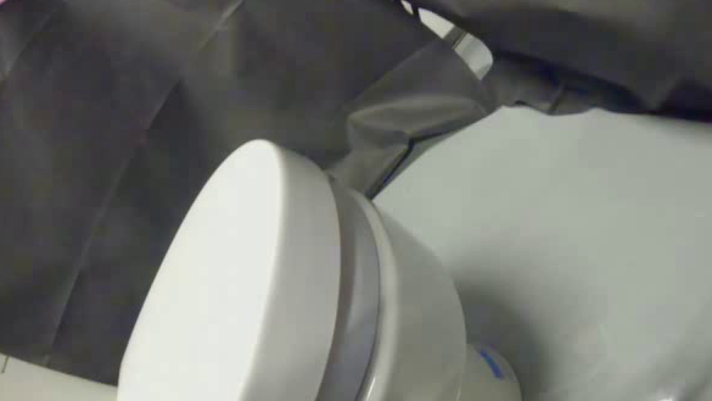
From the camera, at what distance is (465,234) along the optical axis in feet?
2.56

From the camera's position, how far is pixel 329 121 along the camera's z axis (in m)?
1.04

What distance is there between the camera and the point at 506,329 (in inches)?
22.13

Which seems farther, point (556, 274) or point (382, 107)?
point (382, 107)

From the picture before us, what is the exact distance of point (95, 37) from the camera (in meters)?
0.67

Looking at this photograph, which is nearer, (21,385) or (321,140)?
(21,385)

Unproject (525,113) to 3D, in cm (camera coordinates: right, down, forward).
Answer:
(40.9, -25.3, 86.8)

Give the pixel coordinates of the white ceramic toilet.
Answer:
[421, 330]

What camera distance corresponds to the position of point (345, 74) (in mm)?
963

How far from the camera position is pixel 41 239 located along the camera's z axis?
0.73 meters

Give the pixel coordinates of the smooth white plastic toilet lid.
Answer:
[226,305]

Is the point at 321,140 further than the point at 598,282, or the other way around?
the point at 321,140

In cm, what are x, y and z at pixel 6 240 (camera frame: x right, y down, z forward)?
(-84.3, 6.6, 66.5)

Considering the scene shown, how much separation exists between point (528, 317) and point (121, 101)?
3.175 feet

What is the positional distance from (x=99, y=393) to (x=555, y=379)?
68.6cm

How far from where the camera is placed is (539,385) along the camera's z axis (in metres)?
0.46

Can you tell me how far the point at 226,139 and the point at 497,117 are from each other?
68.1cm

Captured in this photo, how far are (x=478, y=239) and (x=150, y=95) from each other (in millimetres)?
810

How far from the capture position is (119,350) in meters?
0.93
